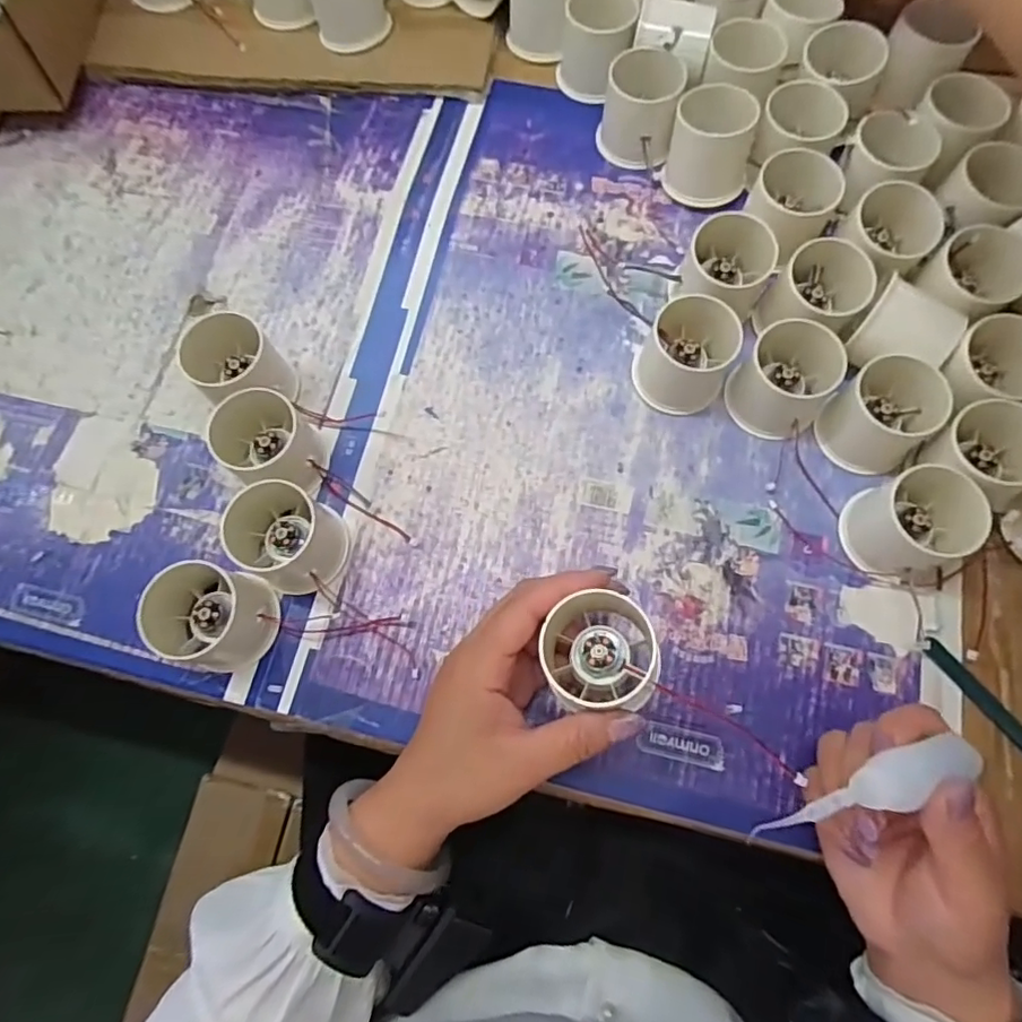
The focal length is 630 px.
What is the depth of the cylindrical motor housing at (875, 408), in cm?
37.3
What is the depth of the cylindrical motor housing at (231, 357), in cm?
39.3
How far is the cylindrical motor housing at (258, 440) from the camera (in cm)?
37.6
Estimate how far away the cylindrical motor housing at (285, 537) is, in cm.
35.6
